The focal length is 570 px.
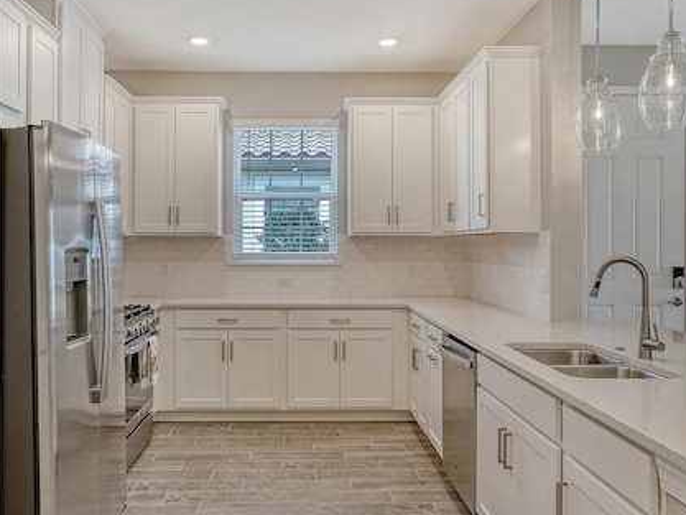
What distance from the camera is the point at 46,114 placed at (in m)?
2.96

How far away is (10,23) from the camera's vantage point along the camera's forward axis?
8.39 feet

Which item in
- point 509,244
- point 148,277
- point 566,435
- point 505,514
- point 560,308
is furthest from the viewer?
point 148,277

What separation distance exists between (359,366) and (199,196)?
5.97 ft

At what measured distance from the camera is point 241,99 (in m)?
4.80

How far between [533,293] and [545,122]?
1011 millimetres

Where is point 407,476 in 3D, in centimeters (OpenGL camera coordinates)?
(38, -130, -340)

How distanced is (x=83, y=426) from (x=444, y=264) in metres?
3.40

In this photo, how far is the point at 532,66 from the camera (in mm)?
3337

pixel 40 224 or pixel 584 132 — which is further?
pixel 584 132

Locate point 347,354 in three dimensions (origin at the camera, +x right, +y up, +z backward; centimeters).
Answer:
(3, -74, -433)

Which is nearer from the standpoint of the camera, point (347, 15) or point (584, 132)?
point (584, 132)

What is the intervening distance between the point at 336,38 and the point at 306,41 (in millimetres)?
221

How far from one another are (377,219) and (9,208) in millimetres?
3036

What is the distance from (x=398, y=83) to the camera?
4.85 m

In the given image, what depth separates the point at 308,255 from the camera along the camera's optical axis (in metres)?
4.94

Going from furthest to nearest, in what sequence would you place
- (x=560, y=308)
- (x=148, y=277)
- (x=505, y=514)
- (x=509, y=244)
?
(x=148, y=277), (x=509, y=244), (x=560, y=308), (x=505, y=514)

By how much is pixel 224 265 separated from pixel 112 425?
2.38 metres

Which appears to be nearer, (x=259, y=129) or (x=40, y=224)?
(x=40, y=224)

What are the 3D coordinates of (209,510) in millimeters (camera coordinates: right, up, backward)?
(-693, -1311, -2918)

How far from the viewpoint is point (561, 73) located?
3.21 metres

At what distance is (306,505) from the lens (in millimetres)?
2998

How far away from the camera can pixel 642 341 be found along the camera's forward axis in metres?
2.32
